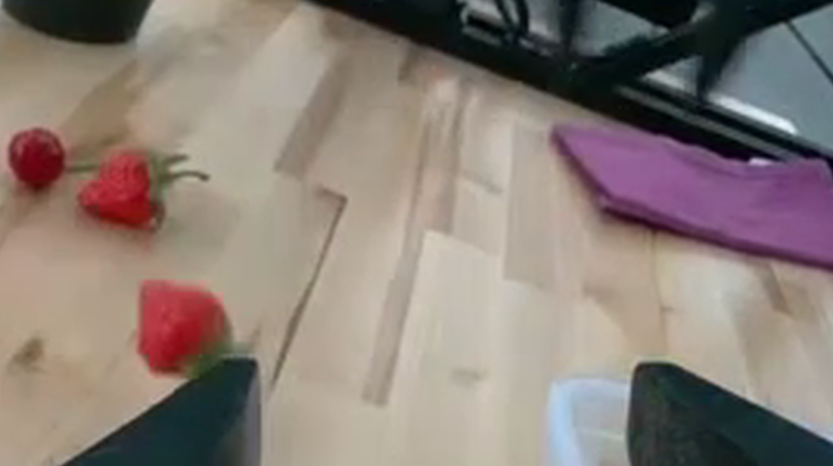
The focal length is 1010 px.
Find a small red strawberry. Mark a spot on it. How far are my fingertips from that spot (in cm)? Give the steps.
Where the fingertips would meet: at (450, 406), depth: about 11.0 cm
Small red strawberry: at (184, 324), depth: about 37.4 cm
Ahead = object depth - fingertip depth = 37.4 - 11.0 = 26.4 cm
Right of the fingertips: about -7.4 cm
Down from the fingertips: about 1.6 cm
Straight-line distance = sqrt(ahead^2 + right^2 + down^2) = sqrt(26.4^2 + (-7.4)^2 + 1.6^2) = 27.5 cm
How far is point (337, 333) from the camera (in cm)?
42.3
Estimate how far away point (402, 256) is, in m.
0.495
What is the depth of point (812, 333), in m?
0.577
